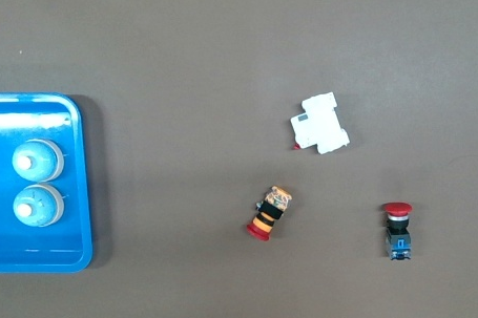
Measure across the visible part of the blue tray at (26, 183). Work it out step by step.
Physical size ≈ 26.4 cm
Edge pixels: (26, 93), (26, 272)
Size in pixels = 272 - 93 = 179 px
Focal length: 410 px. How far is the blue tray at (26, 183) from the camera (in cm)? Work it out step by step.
Depth = focal length * physical size / size in pixels = 410 * 26.4 / 179 = 60.5 cm
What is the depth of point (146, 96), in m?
0.59
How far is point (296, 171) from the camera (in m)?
0.60
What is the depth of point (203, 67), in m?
0.58
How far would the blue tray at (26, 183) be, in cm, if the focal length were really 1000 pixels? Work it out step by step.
Depth = focal length * physical size / size in pixels = 1000 * 26.4 / 179 = 147.5 cm
